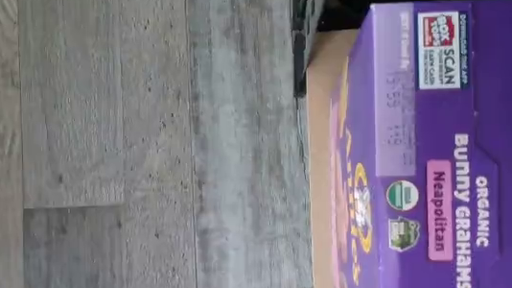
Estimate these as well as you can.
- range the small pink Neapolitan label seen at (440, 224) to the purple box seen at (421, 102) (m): 0.039
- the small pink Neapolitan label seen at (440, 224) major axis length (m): 0.031
